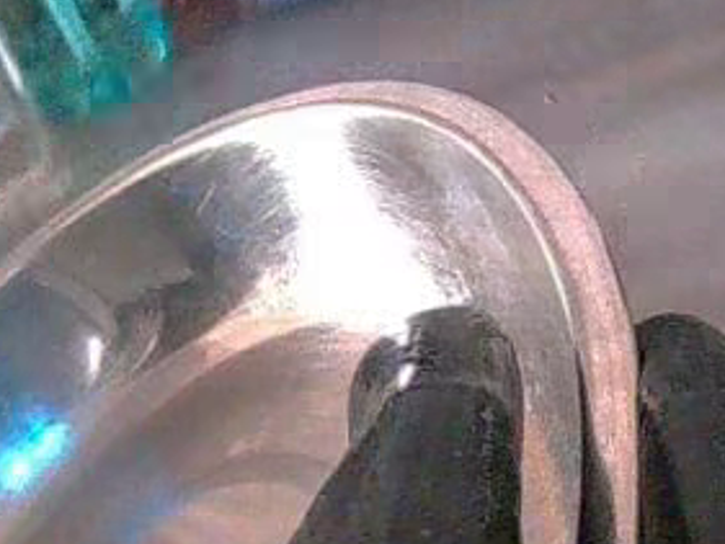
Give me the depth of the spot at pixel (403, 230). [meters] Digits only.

0.154

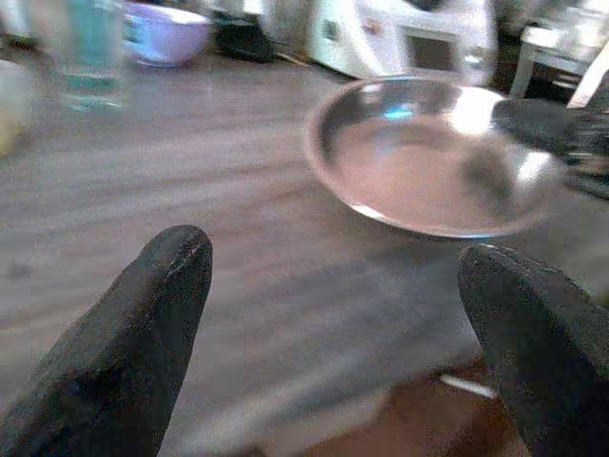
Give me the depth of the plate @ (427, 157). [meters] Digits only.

0.280

